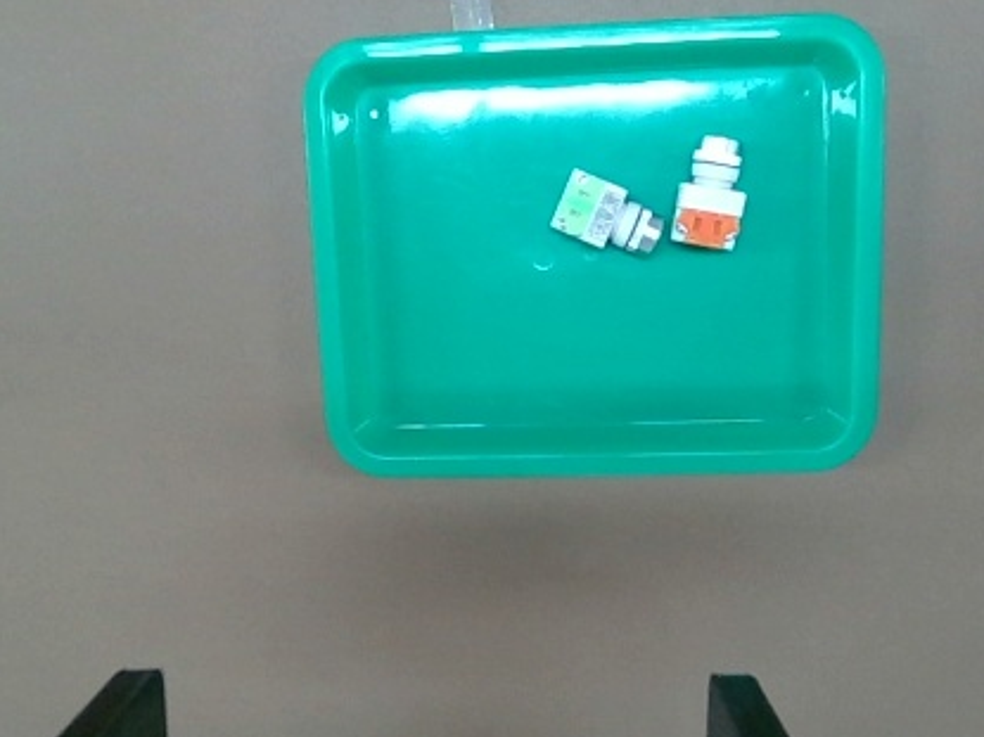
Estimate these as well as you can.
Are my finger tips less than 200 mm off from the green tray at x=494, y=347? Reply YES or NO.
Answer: NO
